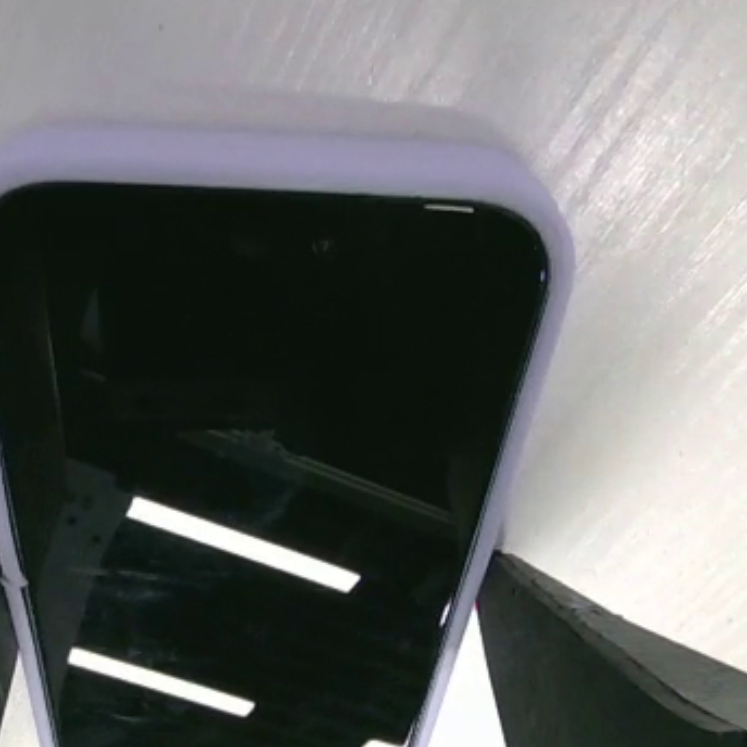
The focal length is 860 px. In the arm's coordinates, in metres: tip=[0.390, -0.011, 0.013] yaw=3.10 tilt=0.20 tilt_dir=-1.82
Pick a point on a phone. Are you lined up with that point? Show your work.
Phone: at (255, 480)
Where the gripper would land: (249, 570)
Offset right in the image ≈ 0.001 m
Offset up in the image ≈ 0.029 m
Image right, in the arm's axes = (cos(yaw), sin(yaw)) = (cos(3.10), sin(3.10)) = (-0.999, 0.042)
Image up, in the arm's axes = (-sin(yaw), cos(yaw)) = (-0.042, -0.999)
Move = offset right × image right + offset up × image up = 0.001 × (-0.999, 0.042) + 0.029 × (-0.042, -0.999) = (-0.002, -0.029) m
Target = tip + move = (0.390, -0.011) + (-0.002, -0.029) = (0.388, -0.040) m
Length of the move = √((-0.002)² + (-0.029)²) = 0.029 m
Lined up (within 0.02 m)? 0.029 ≥ 0.02, so no
